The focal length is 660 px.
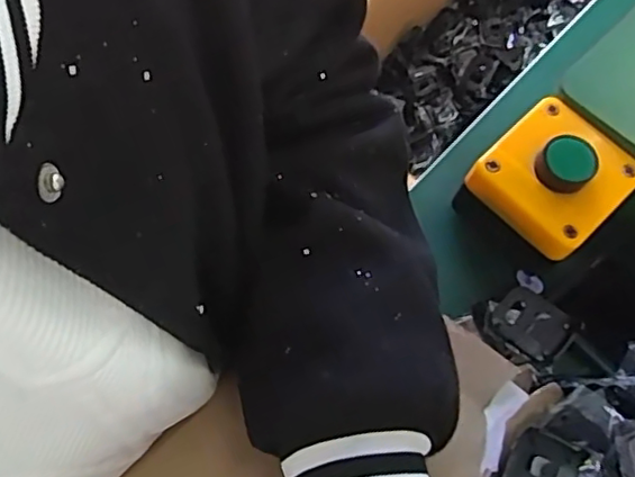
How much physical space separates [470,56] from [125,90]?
68.9 cm

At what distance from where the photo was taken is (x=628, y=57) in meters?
0.398

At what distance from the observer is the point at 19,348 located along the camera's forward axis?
7.71 inches

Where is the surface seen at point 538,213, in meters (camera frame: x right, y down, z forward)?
(0.112, -0.013, 0.356)

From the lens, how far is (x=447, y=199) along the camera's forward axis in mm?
411

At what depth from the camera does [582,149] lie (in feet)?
1.164

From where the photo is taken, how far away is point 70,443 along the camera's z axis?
253mm

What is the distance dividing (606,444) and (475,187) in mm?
144

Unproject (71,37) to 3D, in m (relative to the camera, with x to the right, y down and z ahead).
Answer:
(-0.067, -0.054, 0.172)

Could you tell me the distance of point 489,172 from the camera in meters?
0.363

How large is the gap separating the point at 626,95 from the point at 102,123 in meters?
0.308

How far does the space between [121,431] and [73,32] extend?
0.175 meters

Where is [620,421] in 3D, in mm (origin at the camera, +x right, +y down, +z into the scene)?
(146, 90, 336)

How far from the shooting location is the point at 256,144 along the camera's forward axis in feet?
0.867

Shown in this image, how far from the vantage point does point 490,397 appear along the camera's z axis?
35.8 centimetres

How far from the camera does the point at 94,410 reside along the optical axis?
0.811ft

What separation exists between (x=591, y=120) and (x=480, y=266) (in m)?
0.099
